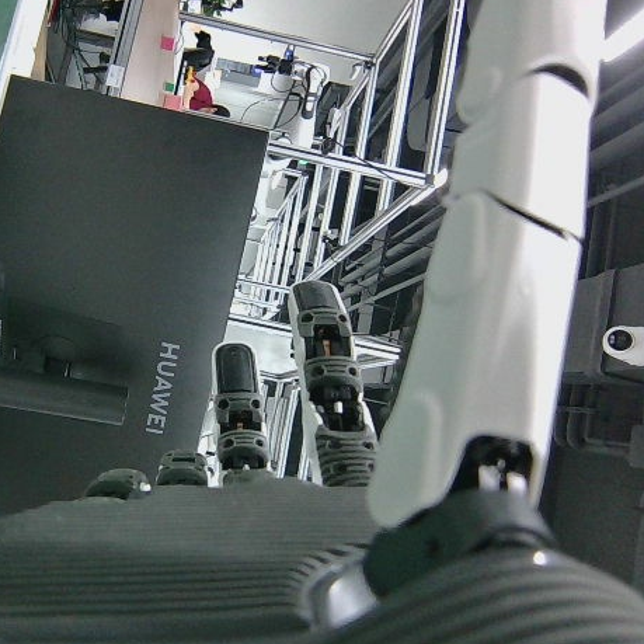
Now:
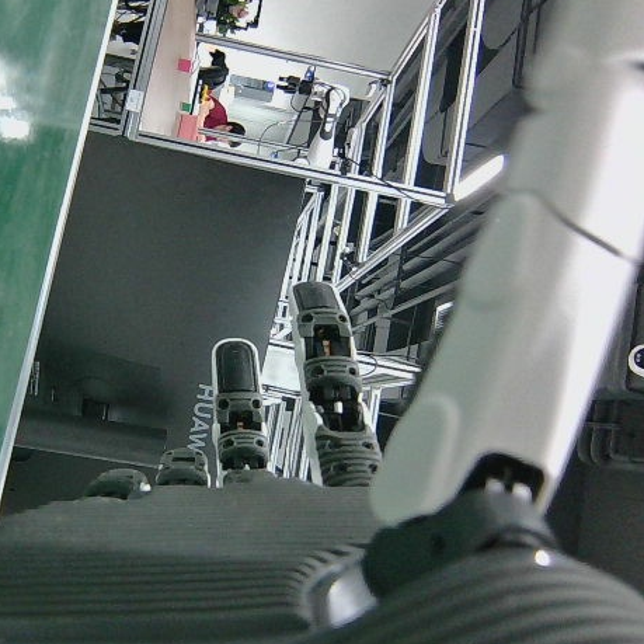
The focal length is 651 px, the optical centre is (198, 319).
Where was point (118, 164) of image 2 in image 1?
[80, 117]
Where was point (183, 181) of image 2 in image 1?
[146, 134]
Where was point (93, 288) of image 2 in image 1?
[56, 244]
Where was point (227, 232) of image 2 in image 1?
[191, 186]
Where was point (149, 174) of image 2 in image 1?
[112, 127]
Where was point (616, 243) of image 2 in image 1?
moved
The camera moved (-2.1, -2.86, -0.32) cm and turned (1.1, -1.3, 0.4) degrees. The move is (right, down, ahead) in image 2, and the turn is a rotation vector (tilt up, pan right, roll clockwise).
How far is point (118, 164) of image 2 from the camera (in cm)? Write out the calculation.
In image 1: (80, 117)
Lens distortion: small
With the camera's turn undone = (80, 117) rotated by (-1.1, 1.3, -0.4) degrees = (94, 132)
Disparity in y = 132 − 164 = -32 px
Pixels from centre = 132 − 319 = -187 px
Depth = (focal length × move down − pixels from centre × move ahead) ÷ disparity = (651 × (-2.86) − (-187) × (-0.32)) ÷ (-32) = (-1861.86 − 59.84) ÷ (-32) = -1921.7 ÷ (-32) = 60.1 cm
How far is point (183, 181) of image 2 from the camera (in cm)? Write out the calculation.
In image 1: (146, 134)
Lens distortion: small
With the camera's turn undone = (146, 134) rotated by (-1.1, 1.3, -0.4) degrees = (160, 148)
Disparity in y = 148 − 181 = -33 px
Pixels from centre = 148 − 319 = -171 px
Depth = (focal length × move down − pixels from centre × move ahead) ÷ disparity = (651 × (-2.86) − (-171) × (-0.32)) ÷ (-33) = (-1861.86 − 54.72) ÷ (-33) = -1916.58 ÷ (-33) = 58.1 cm
